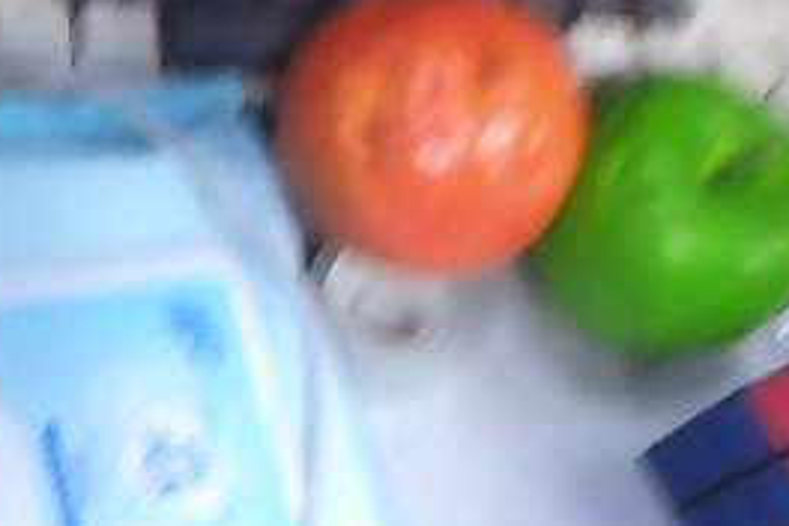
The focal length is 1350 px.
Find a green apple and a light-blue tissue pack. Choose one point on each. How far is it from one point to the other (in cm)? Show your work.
Green apple: pixel (685, 237), depth ≈ 35.1 cm
Light-blue tissue pack: pixel (61, 363), depth ≈ 31.3 cm
Gap in the image plane ≈ 15.7 cm
Depth gap = 35.1 - 31.3 = 3.8 cm
Distance = sqrt(gap in the image plane^2 + depth gap^2) = sqrt(15.7^2 + 3.8^2) = 16.2 cm
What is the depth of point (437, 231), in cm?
32.7
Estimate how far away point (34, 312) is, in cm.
31.8
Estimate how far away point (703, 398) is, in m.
0.403
